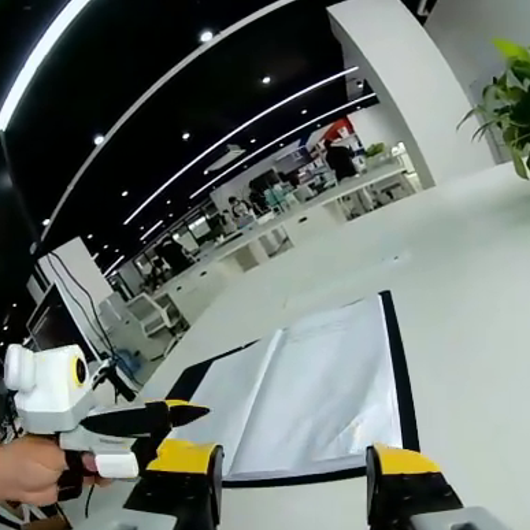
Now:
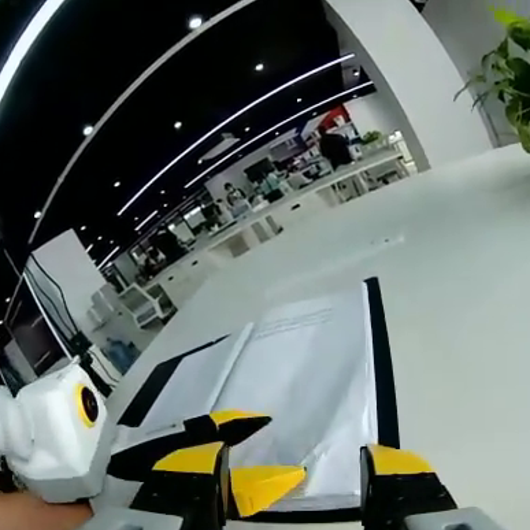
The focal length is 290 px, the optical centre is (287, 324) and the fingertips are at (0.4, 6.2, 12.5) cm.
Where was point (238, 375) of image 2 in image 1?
[275, 376]
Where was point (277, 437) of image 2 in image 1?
[309, 433]
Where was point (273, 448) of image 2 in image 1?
[306, 443]
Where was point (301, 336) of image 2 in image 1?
[327, 342]
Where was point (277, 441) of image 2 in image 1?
[309, 437]
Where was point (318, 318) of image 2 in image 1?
[340, 327]
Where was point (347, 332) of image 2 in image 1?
[366, 339]
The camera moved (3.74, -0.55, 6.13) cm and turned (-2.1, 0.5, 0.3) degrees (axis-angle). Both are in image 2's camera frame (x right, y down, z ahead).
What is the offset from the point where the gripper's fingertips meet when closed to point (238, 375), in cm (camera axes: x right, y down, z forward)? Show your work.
Match in image 1: (275, 376)
Lens distortion: small
Corrected for the turn = (275, 376) rotated by (2.1, -0.5, -0.3) degrees = (273, 365)
Disparity in x = 273 - 238 = 35 px
Pixels from centre = 273 - 287 = -14 px
Depth = (focal length * move right - pixels from centre * move ahead) / disparity = (290 * 3.74 - (-14) * 6.13) / 35 = (1084.6 - (-85.82)) / 35 = 1170.42 / 35 = 33.4 cm
Right of the camera ≈ -5.7 cm
Down from the camera ≈ 6.1 cm
From the fingertips = (right, down, depth) - fingertips = (-5.7, 6.1, 33.4) - (0.4, 6.2, 12.5) = (-6.1, -0.1, 20.9) cm
If I closed now, would that point be between the fingertips? no
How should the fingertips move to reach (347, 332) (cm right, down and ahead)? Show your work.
Match in image 1: (366, 339)
Lens distortion: too large to triangulate
Depth by eye ≈ 30.9 cm
Right of the camera = (x - centre x) * depth / focal length = (347 - 287) * 30.9 / 290 = 6.4 cm
Down from the camera = (y - centre y) * depth / focal length = (332 - 324) * 30.9 / 290 = 0.9 cm
From the fingertips = (right, down, depth) - fingertips = (6.4, 0.9, 30.9) - (0.4, 6.2, 12.5) = (6.0, -5.3, 18.4) cm
If I closed now, would that point be between the fingertips? no
